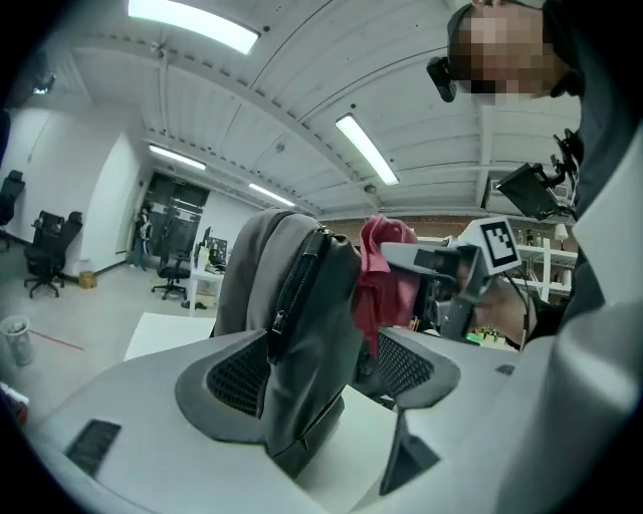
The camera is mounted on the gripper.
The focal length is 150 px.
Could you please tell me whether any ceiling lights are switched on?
Yes, several ceiling lights are glowing.

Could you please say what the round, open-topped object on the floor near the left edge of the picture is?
A waste bin.

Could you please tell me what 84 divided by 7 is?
It's 12.

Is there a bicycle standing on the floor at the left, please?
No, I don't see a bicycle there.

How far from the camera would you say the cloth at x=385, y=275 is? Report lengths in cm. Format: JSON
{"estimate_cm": 15}

